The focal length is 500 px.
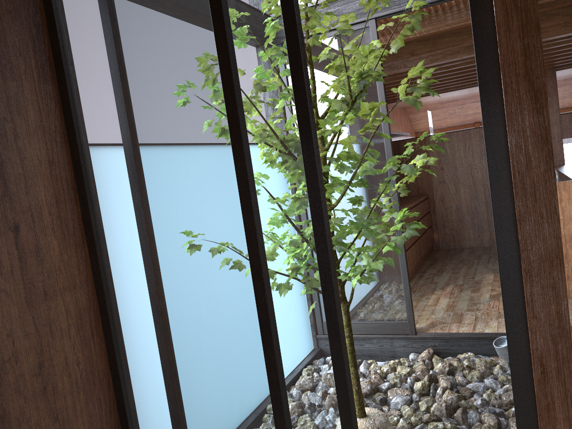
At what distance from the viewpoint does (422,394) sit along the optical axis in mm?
3041

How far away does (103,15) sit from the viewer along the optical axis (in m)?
1.80

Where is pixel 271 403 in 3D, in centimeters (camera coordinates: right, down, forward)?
(-8, 65, 173)

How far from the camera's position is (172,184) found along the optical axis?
1.78 m

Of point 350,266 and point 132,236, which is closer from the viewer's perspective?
point 132,236

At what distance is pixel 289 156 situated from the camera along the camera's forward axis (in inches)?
64.2

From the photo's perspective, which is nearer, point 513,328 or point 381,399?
point 513,328

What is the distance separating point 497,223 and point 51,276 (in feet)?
5.00

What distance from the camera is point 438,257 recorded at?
6240 mm

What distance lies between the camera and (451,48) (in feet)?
14.5

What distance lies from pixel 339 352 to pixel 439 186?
5.38 metres

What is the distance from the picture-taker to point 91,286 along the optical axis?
6.45ft

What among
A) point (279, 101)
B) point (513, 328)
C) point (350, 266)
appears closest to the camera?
point (513, 328)

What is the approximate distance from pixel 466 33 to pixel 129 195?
11.9 feet

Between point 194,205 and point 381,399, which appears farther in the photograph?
point 381,399

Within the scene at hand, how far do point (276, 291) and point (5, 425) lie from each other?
0.97m

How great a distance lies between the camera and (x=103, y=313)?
198 centimetres

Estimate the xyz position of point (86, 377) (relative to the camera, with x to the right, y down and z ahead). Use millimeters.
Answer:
(-797, 616, 1900)

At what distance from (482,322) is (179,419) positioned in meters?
2.56

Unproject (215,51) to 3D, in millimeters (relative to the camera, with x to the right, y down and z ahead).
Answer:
(-258, -546, 1633)

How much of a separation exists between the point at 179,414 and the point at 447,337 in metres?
2.21

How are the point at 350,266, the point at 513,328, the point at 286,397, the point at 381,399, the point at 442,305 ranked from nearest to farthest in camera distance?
the point at 513,328, the point at 286,397, the point at 350,266, the point at 381,399, the point at 442,305

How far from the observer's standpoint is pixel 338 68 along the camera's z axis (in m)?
2.34
